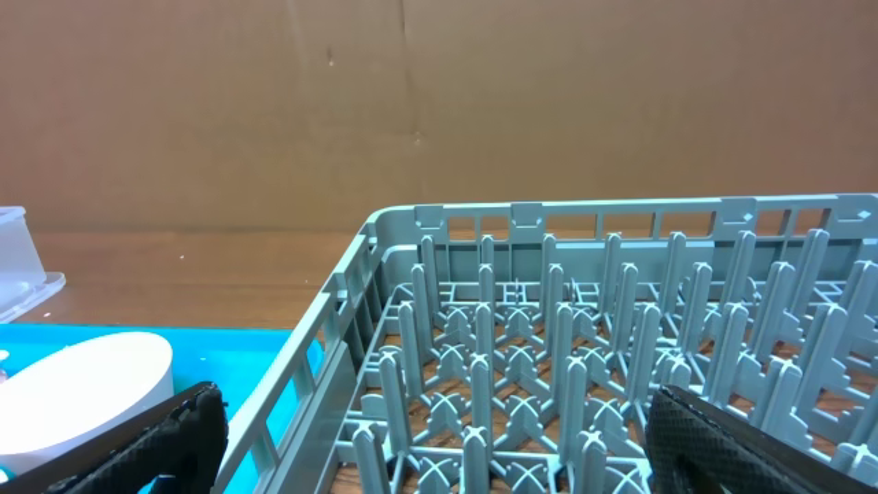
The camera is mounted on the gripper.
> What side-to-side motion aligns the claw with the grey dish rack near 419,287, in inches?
left: 0.6 in
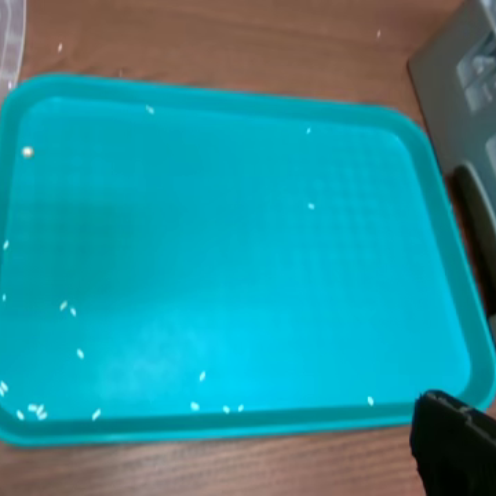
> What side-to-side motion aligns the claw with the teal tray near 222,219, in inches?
right: 0.7 in
